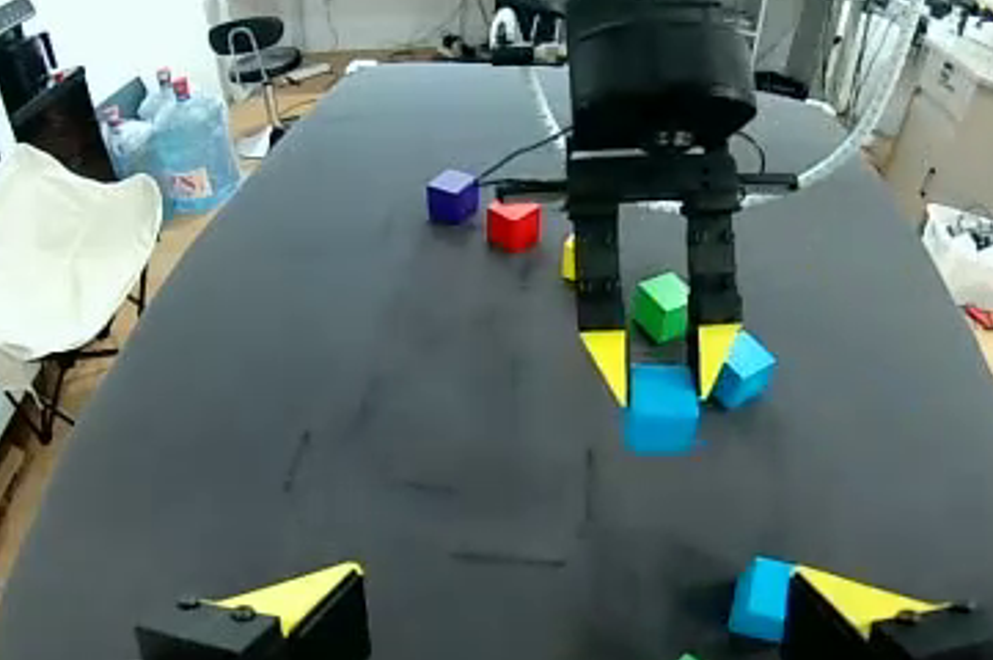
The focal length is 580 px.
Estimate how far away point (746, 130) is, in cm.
62.7
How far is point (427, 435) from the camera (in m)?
0.319
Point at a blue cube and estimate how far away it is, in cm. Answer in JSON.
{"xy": [746, 378], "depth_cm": 33.0}
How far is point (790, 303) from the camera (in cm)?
42.2
